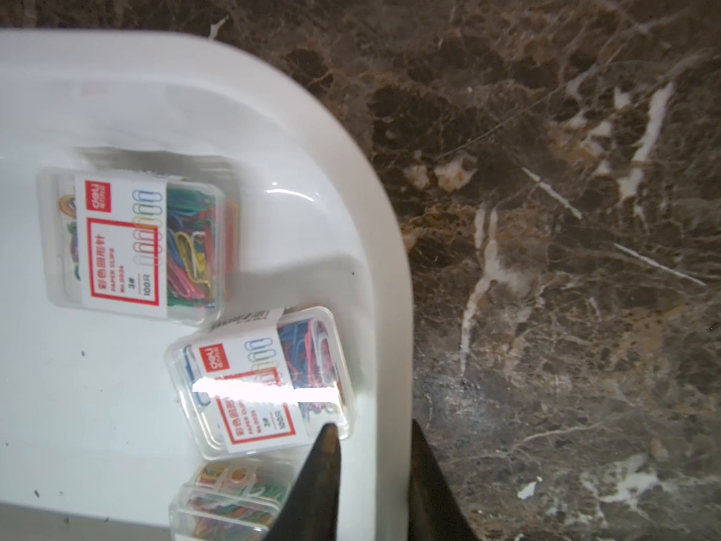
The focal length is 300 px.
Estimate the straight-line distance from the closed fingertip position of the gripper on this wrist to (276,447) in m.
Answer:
0.054

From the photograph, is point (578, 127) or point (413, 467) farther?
point (578, 127)

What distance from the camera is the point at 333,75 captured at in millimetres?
120

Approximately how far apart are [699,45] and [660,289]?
8.3 centimetres

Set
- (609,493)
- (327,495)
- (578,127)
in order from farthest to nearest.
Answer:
(609,493)
(578,127)
(327,495)

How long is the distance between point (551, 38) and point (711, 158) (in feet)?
0.242

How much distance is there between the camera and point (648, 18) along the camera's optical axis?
10.3 cm

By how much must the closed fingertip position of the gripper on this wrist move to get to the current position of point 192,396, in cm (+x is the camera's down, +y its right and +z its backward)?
(-0.2, -7.2, -3.1)

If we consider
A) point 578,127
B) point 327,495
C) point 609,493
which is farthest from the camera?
point 609,493

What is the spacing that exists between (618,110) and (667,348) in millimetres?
95

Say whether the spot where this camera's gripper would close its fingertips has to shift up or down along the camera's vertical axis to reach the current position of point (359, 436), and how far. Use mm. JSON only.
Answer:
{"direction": "down", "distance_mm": 25}

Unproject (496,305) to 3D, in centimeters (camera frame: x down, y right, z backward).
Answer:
(1.4, 6.0, -13.1)

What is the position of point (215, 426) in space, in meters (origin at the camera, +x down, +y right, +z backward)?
(0.061, -0.060, -0.128)

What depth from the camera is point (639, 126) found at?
4.35 inches

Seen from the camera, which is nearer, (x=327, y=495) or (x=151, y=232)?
(x=327, y=495)

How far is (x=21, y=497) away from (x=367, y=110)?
280 mm

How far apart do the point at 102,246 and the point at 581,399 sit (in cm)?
20.8

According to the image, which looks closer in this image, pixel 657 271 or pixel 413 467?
pixel 413 467

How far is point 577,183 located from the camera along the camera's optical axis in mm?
117

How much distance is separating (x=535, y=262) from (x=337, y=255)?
8.4cm

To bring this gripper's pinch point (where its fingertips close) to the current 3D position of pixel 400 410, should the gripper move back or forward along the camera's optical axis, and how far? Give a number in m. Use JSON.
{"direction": "back", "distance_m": 0.021}

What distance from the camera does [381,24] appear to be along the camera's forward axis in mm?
115

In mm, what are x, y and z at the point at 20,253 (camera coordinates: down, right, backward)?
(-8, -160, -147)

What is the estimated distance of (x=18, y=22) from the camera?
13.0 cm

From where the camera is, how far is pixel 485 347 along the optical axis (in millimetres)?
136

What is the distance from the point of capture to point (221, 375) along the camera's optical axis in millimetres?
122

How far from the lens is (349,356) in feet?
0.457
